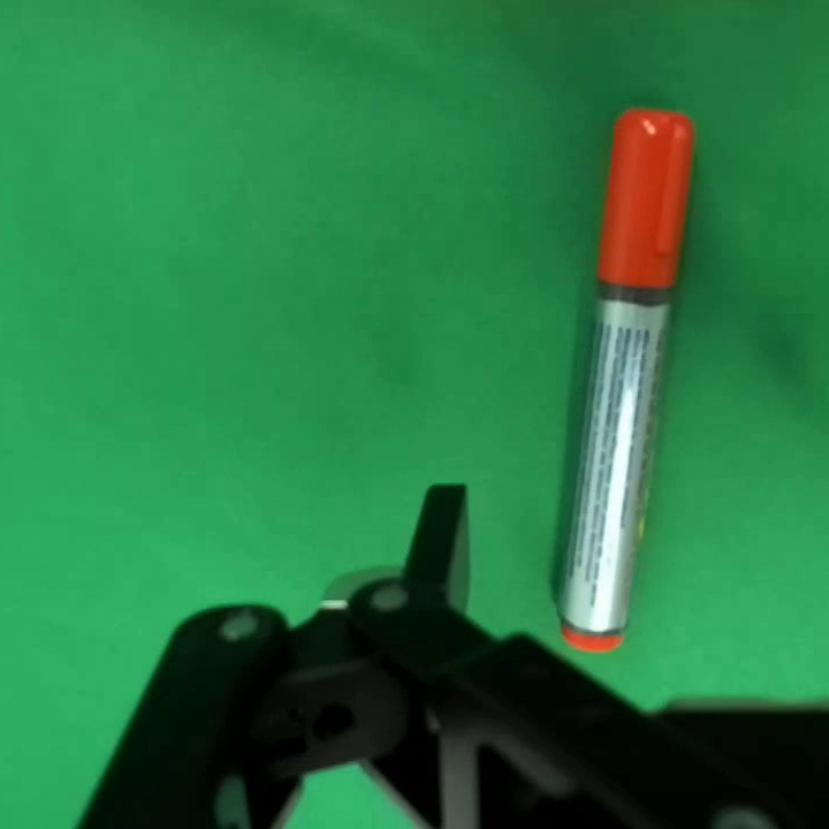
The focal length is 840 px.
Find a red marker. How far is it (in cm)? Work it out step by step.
Position in the image: (620, 415)
Endpoints: (584, 649), (658, 111)
Size in the image = √((658 - 584)² + (649 - 111)²) = 543 px
Real size ≈ 13.1 cm
Depth = focal length × real size / size in the image = 840 × 13.1 / 543 = 20.3 cm
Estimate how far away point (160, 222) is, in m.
0.19
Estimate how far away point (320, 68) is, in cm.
17.9
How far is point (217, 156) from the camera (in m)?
0.18
